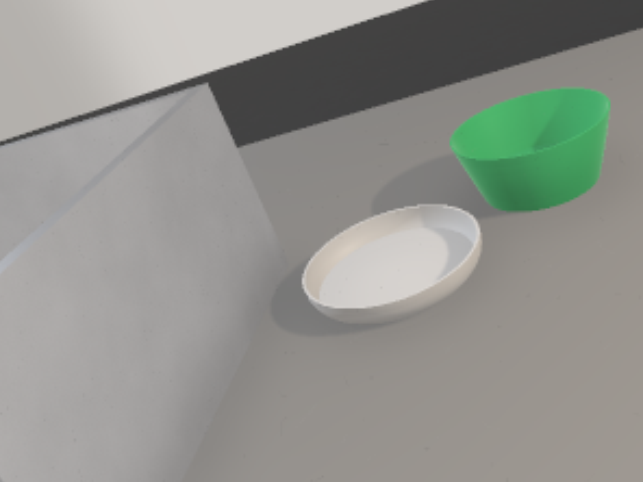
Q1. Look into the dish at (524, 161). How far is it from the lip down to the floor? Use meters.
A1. 0.032

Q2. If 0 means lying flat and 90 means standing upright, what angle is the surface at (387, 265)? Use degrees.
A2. 0

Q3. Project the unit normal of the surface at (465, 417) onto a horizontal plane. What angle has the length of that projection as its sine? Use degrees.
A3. 0

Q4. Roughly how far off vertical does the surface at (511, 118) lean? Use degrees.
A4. 15

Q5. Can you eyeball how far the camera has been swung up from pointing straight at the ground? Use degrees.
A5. 65

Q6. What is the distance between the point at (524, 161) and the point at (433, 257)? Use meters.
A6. 0.071

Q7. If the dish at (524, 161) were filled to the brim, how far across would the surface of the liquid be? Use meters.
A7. 0.091

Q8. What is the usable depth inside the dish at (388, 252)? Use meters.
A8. 0.013

